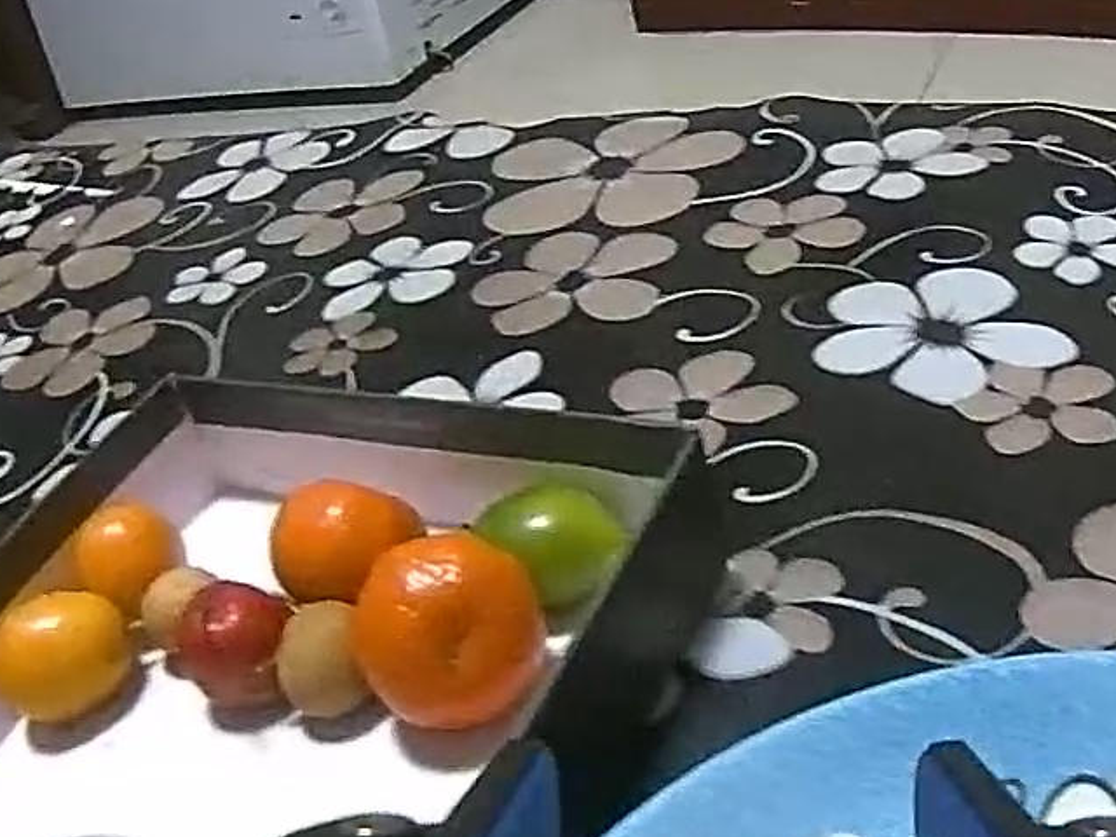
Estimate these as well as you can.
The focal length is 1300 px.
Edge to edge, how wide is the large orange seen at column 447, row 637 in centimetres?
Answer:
4.2
